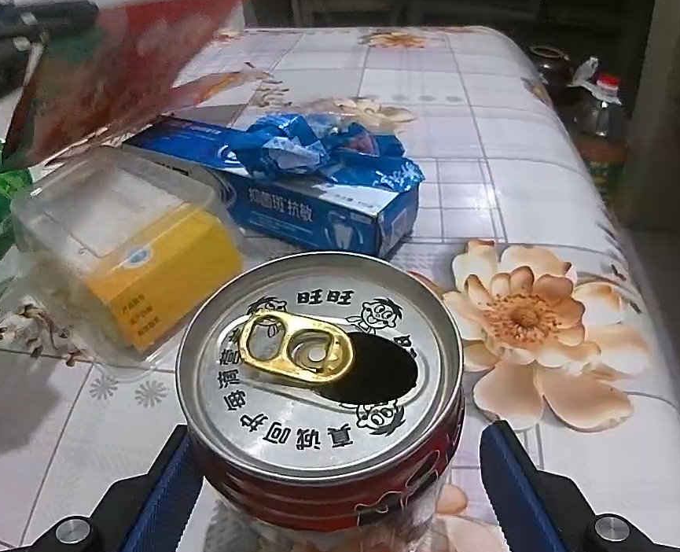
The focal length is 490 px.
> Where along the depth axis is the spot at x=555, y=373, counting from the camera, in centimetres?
Looks like 18.7 cm.
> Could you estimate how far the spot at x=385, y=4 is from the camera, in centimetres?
About 135.1 cm.
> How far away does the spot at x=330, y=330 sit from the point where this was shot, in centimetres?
10.0 cm, roughly.
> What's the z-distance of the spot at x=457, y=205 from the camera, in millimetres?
It's roughly 282 mm from the lens.
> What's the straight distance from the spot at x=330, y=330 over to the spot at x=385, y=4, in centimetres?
153.1 cm or so.
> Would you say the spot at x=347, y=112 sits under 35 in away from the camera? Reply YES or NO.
YES
